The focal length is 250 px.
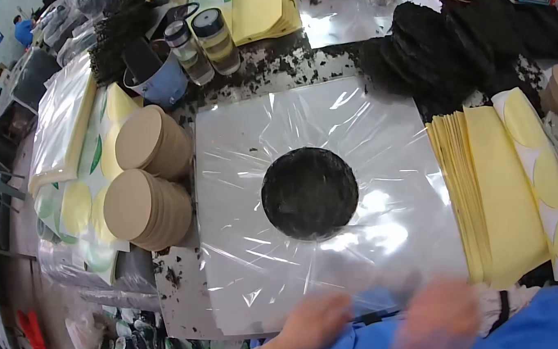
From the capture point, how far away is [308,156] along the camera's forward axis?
46.7 centimetres

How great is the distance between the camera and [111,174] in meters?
0.462

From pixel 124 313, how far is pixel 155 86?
1.488 metres

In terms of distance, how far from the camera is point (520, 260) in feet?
1.143

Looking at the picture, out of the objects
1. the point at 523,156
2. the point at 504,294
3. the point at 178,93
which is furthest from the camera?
the point at 178,93

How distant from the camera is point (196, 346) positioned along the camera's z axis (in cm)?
89.3

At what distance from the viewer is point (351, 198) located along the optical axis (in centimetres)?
43.3

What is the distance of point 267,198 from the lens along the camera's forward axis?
1.484 feet

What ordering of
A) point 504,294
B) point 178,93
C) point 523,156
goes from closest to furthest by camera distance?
point 504,294 → point 523,156 → point 178,93

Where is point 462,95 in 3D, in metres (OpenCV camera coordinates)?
(0.442, -0.188, 0.471)

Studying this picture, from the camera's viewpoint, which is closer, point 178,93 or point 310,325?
point 310,325

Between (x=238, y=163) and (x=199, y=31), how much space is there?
317mm

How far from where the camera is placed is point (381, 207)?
40.9 cm

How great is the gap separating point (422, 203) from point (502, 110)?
33.4 cm

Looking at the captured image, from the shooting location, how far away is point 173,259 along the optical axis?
0.518 m

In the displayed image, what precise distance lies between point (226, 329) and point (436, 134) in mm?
609

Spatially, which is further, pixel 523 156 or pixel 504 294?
pixel 523 156

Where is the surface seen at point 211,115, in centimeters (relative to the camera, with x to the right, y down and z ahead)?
(-17.3, -14.3, 60.2)

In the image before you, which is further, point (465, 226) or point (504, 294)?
point (465, 226)

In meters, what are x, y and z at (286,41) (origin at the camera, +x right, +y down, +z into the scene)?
(0.013, -0.373, 0.641)

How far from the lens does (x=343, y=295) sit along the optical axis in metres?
0.332

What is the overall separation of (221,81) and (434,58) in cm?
53.3

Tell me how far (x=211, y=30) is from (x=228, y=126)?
0.232 m
